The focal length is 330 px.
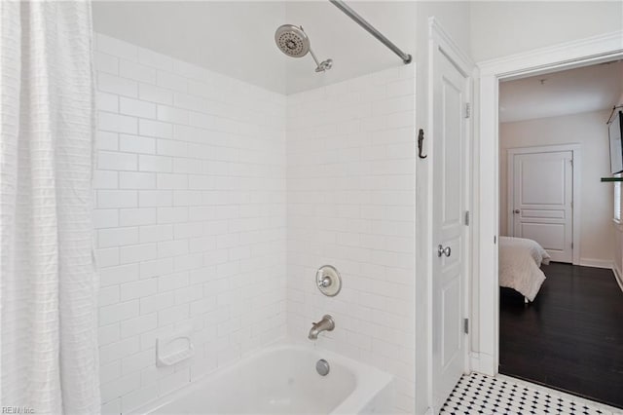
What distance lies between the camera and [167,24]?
5.20ft

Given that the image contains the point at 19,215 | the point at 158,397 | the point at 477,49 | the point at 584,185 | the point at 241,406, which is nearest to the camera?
the point at 19,215

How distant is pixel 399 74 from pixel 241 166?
1027 millimetres

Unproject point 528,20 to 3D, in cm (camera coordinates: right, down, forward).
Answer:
(149, -128, 228)

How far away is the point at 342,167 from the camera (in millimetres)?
2021

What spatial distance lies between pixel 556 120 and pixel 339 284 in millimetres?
6362

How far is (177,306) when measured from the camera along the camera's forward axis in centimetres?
167

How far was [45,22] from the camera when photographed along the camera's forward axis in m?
0.70

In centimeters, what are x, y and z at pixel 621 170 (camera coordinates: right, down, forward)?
(358, -42, 384)

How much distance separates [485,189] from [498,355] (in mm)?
1340

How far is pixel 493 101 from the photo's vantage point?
8.09 ft

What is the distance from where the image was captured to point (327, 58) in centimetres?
207

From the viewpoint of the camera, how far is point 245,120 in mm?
2018

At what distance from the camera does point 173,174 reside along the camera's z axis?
1.64 metres

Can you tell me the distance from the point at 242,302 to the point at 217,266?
306 mm

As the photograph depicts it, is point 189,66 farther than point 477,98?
No

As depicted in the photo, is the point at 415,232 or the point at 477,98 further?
the point at 477,98

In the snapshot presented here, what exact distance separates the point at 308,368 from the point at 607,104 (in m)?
6.40

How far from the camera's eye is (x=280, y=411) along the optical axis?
1975mm

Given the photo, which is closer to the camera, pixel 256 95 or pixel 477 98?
pixel 256 95

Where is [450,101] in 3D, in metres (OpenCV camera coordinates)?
(0.90, -0.69, 2.16)

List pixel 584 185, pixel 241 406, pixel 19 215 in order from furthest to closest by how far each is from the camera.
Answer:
1. pixel 584 185
2. pixel 241 406
3. pixel 19 215

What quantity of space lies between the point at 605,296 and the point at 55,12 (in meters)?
5.76
